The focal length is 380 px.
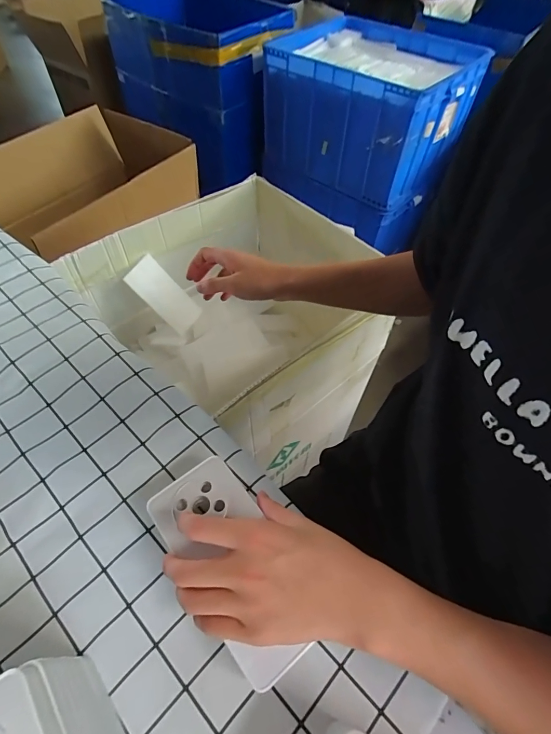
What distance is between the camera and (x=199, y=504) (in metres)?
0.327

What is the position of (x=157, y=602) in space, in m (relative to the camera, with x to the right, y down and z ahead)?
(-0.102, 0.204, 0.320)

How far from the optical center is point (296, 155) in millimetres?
1298

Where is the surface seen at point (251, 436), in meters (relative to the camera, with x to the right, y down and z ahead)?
(-0.037, 0.107, 0.570)

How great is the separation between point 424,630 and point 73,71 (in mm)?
2440

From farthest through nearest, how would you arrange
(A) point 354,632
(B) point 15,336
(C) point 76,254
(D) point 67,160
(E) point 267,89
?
(E) point 267,89, (D) point 67,160, (C) point 76,254, (B) point 15,336, (A) point 354,632

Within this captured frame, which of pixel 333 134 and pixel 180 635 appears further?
pixel 333 134

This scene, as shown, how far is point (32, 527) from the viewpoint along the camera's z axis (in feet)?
1.152

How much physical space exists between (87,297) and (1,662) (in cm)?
53.6

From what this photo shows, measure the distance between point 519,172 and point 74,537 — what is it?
550 millimetres

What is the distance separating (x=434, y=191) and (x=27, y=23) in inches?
74.19

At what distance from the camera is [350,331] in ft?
1.869

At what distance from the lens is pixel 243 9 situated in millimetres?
1526

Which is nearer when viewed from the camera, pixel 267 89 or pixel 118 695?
pixel 118 695

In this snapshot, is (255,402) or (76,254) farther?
(76,254)

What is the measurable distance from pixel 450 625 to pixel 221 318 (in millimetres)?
638

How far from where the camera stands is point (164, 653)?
0.300m

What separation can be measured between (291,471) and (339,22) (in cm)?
152.2

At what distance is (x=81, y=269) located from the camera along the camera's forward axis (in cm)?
63.5

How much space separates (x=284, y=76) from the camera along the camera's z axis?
3.874 feet

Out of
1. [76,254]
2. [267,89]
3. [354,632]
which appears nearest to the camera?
[354,632]

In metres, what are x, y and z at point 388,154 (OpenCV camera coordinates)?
(0.334, -0.626, 1.129)

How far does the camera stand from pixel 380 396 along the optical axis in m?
1.124
